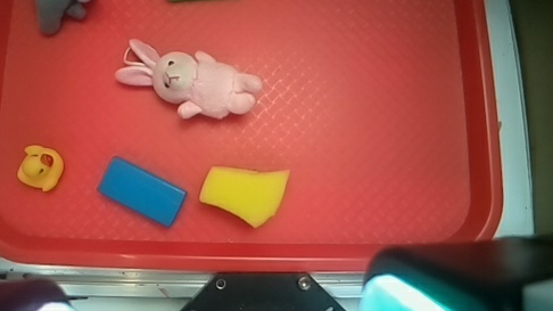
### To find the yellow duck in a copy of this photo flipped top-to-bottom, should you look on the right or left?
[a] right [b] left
b

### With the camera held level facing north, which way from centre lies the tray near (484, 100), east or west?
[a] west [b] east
b

